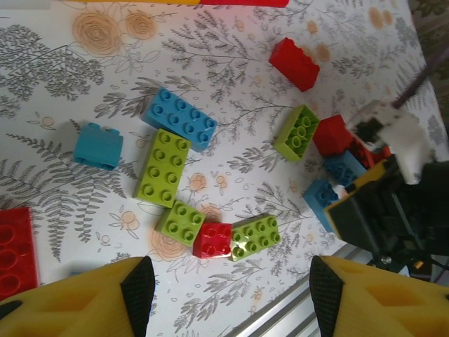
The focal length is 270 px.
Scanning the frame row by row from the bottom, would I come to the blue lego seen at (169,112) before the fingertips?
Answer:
No.
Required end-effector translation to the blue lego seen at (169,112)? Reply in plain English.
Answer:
2.1 in left, 0.4 in up and 6.8 in forward to reach the blue lego seen at (169,112).
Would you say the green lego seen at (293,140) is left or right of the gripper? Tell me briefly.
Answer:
Pretty sure it's right.
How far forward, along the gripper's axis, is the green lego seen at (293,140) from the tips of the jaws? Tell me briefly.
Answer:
About 9.3 in, forward only.
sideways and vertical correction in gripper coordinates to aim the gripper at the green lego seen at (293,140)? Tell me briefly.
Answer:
It's 3.0 in right and 1.5 in down.
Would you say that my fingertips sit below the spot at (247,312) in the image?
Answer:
No.
